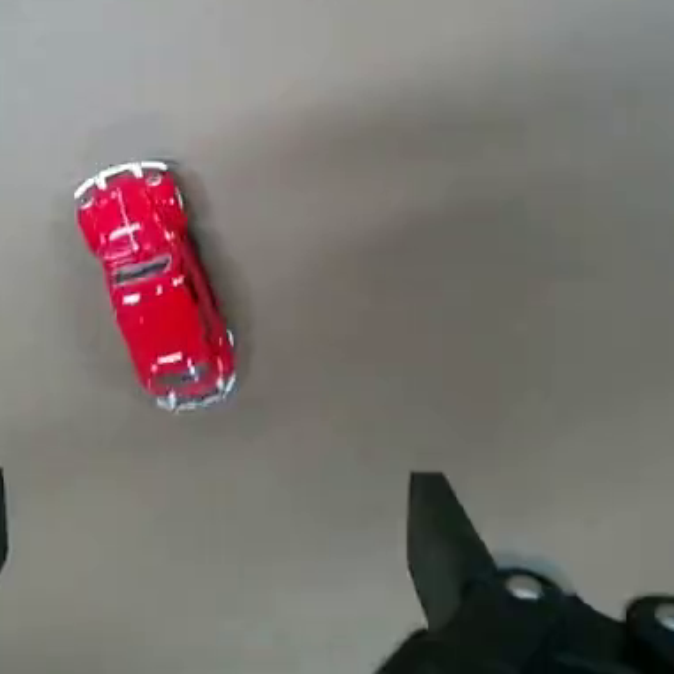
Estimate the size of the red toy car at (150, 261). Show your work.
Actual span ≈ 11.7 cm
Edge pixels: (113, 167), (206, 404)
Span in the image = sqrt((206 - 113)^2 + (404 - 167)^2) = 255 px
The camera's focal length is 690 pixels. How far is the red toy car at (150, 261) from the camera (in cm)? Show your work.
Distance from the camera = focal length * actual span / span in the image = 690 * 11.7 / 255 = 31.7 cm
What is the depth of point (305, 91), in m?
0.297
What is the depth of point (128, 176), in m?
0.297
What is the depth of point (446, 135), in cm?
30.3
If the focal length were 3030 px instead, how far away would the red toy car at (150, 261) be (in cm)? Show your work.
Distance from the camera = focal length * actual span / span in the image = 3030 * 11.7 / 255 = 139.0 cm
